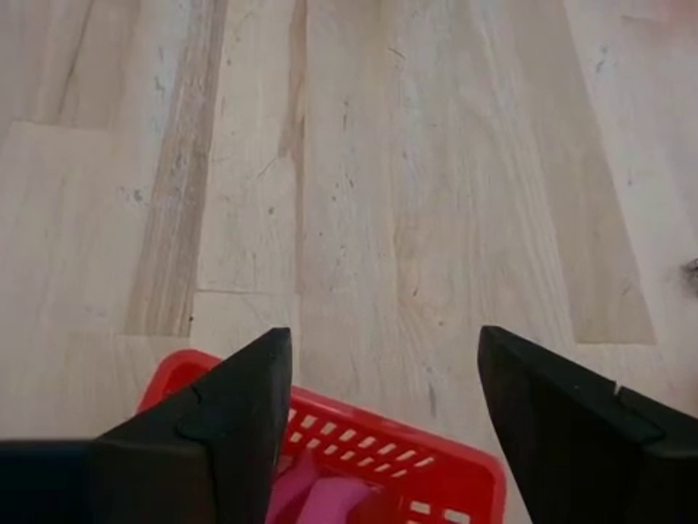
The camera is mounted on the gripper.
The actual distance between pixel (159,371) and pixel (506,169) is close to 8 inches.
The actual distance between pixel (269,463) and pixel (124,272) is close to 6 inches.
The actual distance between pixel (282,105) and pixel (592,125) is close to 8 inches.
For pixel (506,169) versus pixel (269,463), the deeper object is pixel (506,169).
